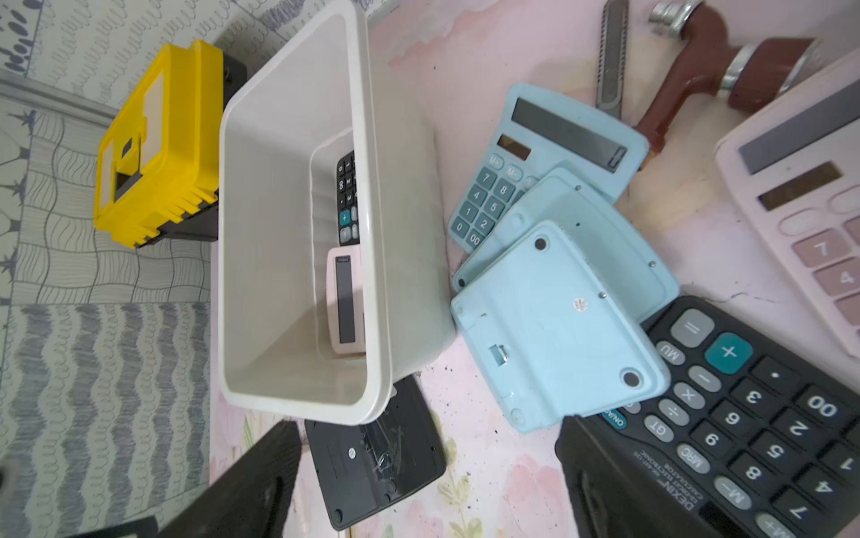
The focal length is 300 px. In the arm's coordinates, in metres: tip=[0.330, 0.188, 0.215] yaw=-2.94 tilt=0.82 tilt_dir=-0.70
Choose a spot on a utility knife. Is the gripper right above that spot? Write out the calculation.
Utility knife: at (612, 57)
Going straight down, the gripper lands at: (541, 366)
Gap right in the image: about 0.059 m
Gap up in the image: about 0.227 m
Image right, in the arm's axes = (cos(yaw), sin(yaw)) = (cos(-2.94), sin(-2.94)) = (-0.980, -0.200)
Image up, in the arm's axes = (-sin(yaw), cos(yaw)) = (0.200, -0.980)
Move = gap right * image right + gap up * image up = 0.059 * (-0.980, -0.200) + 0.227 * (0.200, -0.980) = (-0.012, -0.234) m
Goal = tip + move = (0.330, 0.188) + (-0.012, -0.234) = (0.318, -0.046) m
Length of the move = sqrt((-0.012)^2 + (-0.234)^2) = 0.234 m
Lined up (within 0.02 m)? 0.234 >= 0.02, so no
